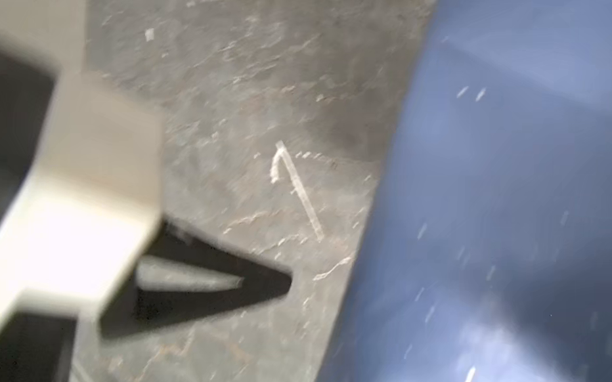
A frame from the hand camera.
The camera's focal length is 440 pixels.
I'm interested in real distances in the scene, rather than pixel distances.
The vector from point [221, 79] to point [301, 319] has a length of 17.4 cm.
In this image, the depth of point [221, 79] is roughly 35.0 cm.
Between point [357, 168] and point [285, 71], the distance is 8.4 cm.
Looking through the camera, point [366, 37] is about 24.2 cm away.
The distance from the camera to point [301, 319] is 29.4 cm.
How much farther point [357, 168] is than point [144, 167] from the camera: 15.9 cm.
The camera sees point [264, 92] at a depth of 31.1 cm.
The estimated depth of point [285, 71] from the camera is 29.5 cm.
